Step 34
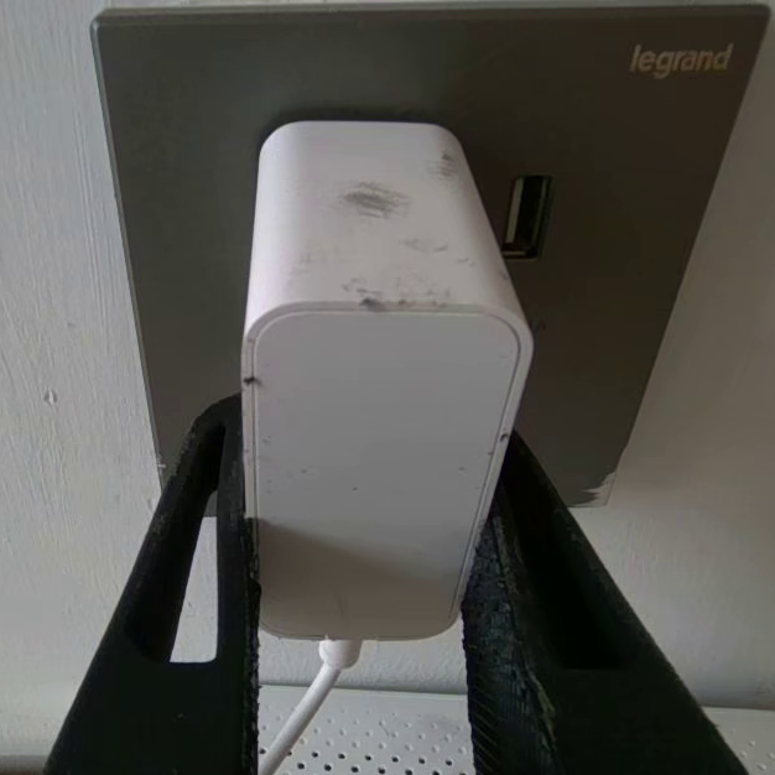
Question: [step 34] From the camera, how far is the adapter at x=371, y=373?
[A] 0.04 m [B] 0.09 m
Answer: [B] 0.09 m

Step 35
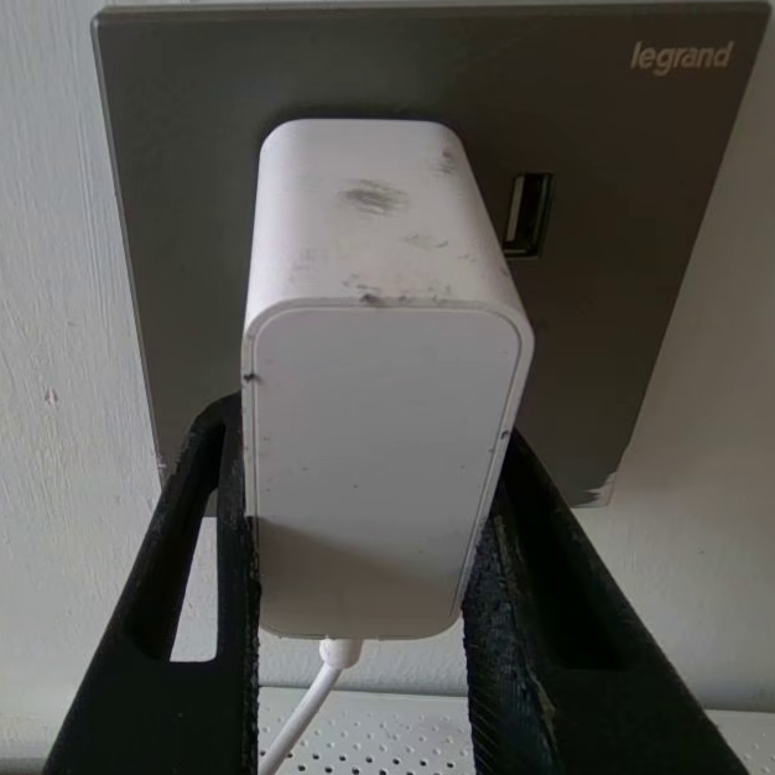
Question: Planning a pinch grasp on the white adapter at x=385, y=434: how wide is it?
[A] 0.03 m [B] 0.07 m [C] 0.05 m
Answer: [A] 0.03 m

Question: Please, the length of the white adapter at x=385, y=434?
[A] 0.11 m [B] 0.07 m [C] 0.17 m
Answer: [B] 0.07 m

